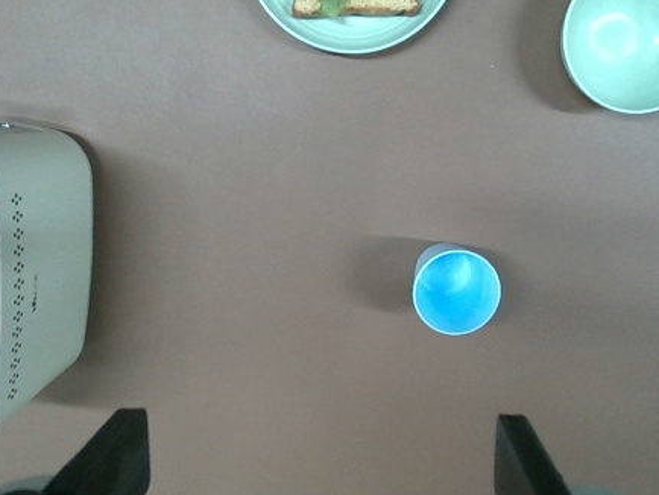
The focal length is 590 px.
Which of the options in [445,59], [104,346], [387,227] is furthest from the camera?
[104,346]

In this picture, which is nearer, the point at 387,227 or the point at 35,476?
the point at 387,227

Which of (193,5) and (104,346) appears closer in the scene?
(193,5)

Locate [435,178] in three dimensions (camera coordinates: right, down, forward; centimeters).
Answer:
(10.5, -6.9, 57.6)

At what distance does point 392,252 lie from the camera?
59.5 centimetres

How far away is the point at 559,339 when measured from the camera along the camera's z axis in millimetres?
603

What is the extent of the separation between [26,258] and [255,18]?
0.961ft

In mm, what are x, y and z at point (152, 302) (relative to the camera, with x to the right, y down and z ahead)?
(-182, 57, 620)

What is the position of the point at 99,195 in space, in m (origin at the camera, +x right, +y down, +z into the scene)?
(-0.230, -0.053, 0.599)

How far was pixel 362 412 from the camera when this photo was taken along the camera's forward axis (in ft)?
2.075

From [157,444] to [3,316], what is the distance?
0.859 feet

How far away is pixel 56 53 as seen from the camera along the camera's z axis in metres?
0.573

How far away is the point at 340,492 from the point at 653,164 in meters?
0.475

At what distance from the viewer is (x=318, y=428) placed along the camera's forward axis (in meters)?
0.639

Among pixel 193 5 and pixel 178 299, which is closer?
pixel 193 5

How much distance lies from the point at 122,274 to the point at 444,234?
1.086 ft

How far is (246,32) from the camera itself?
0.558 m

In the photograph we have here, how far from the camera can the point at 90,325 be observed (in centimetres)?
62.9

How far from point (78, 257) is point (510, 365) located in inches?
17.46

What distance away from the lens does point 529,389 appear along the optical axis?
61.7cm

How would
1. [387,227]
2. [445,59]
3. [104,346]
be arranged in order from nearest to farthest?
1. [445,59]
2. [387,227]
3. [104,346]

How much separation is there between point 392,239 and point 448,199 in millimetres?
68

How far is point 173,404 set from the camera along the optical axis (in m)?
0.643
